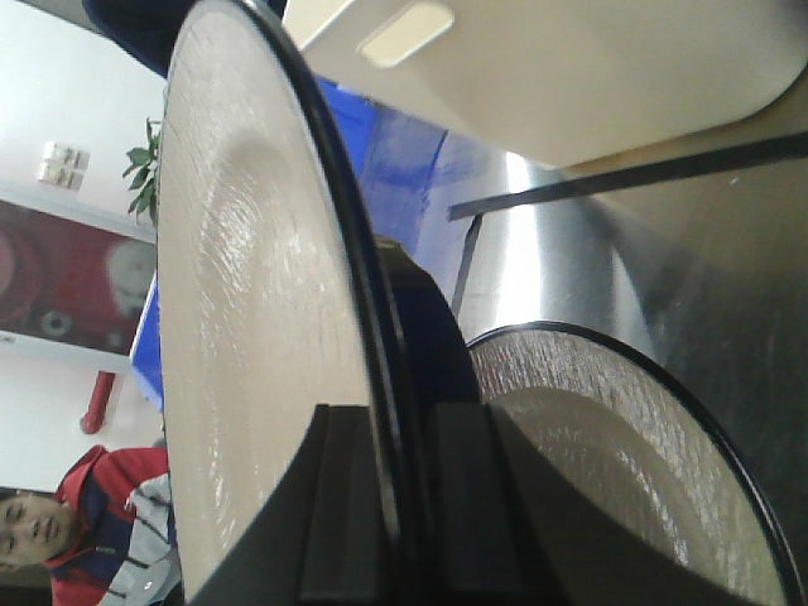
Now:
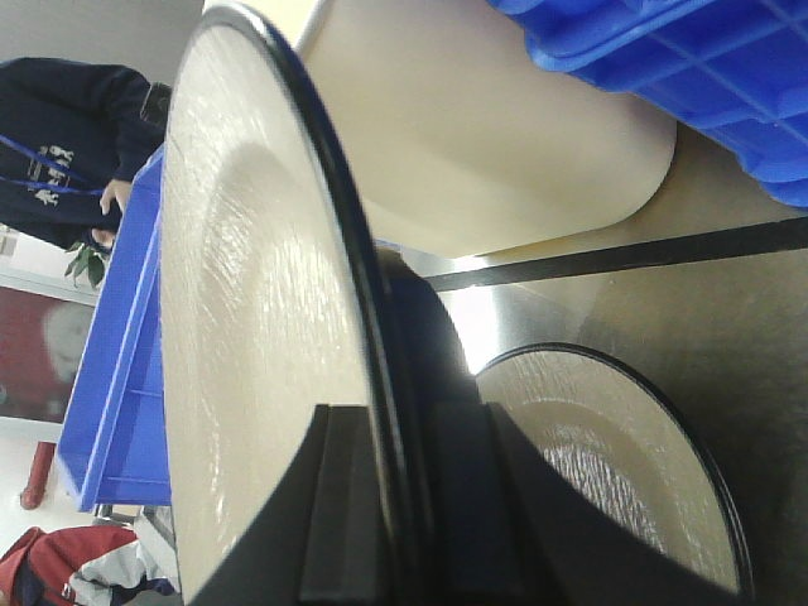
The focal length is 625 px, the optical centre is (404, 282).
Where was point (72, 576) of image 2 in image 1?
[133, 492]
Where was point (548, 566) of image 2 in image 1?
on the gripper
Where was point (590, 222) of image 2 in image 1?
[717, 115]
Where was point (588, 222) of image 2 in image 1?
[715, 115]
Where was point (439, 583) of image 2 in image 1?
on the gripper
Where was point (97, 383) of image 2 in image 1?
hidden
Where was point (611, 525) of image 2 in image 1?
on the gripper
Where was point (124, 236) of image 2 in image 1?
hidden
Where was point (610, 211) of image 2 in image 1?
[743, 101]
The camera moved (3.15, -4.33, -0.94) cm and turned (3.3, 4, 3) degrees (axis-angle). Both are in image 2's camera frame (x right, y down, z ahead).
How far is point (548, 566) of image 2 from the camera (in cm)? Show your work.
Match in image 1: it moves with the camera, so can't triangulate
Depth ≈ 7.0 cm
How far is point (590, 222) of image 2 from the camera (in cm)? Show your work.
Match in image 1: (717, 115)
Lens distortion: small
Without the rotation = (717, 115) rotated by (-3.3, -4, -3) degrees = (653, 143)
Disparity in y = 143 - 222 = -79 px
Pixels from centre = 143 - 282 = -139 px
Depth = (focal length · move down - pixels from centre · move ahead) / disparity = (625 · (-4.33) - (-139) · (-0.94)) / (-79) = (-2706.25 - 130.66) / (-79) = -2836.91 / (-79) = 35.9 cm
